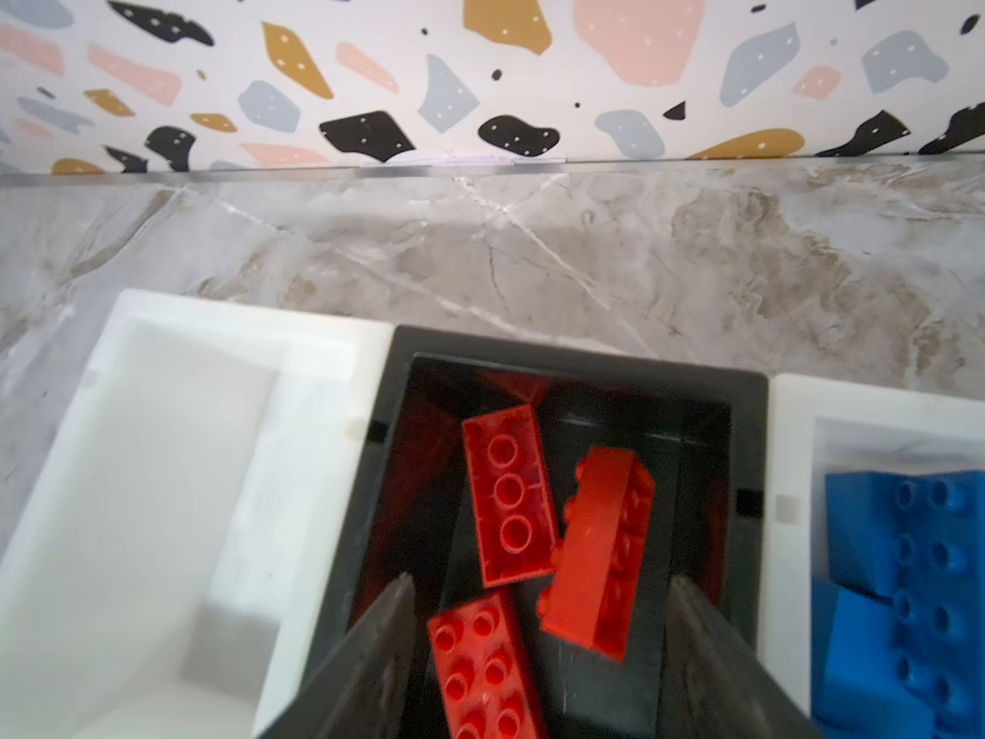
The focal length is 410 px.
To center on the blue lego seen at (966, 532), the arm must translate right.
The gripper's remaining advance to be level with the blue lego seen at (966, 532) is two centimetres.
